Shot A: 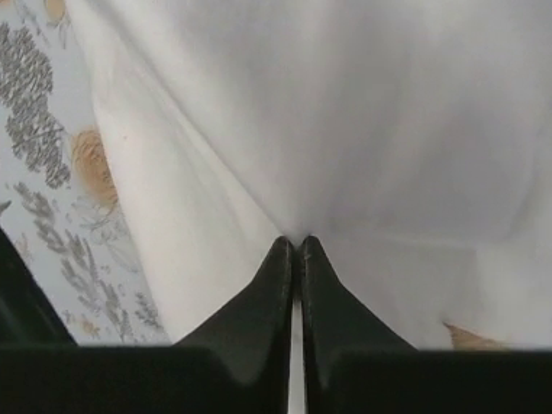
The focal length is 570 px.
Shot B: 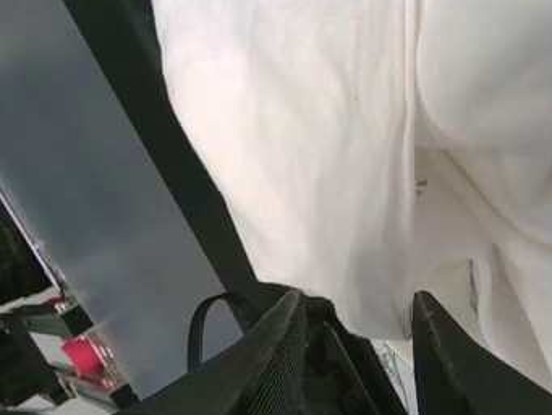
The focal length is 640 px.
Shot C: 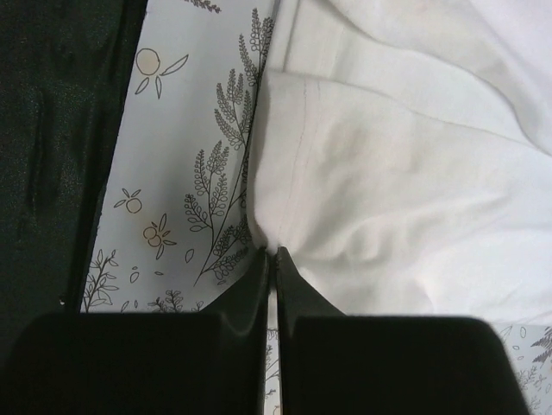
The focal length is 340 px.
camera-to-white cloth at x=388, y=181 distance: 16 cm
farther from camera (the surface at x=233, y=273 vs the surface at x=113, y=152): The surface at x=233, y=273
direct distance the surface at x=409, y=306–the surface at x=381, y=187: 8 cm
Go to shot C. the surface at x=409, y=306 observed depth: 19 cm
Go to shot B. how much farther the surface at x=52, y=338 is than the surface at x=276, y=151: 63 cm
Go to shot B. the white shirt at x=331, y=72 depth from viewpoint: 18 cm
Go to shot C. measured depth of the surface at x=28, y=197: 12 cm
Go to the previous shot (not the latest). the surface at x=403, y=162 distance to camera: 16 cm
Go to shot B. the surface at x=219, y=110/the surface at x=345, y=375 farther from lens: The surface at x=345, y=375
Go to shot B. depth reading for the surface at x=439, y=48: 14 cm
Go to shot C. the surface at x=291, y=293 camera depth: 9 cm
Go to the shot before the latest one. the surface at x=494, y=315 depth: 20 cm
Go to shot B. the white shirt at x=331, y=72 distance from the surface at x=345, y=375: 21 cm
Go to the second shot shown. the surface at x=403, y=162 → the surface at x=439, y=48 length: 3 cm
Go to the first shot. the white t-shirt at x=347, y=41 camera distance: 15 cm
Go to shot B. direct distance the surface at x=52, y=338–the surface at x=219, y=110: 70 cm
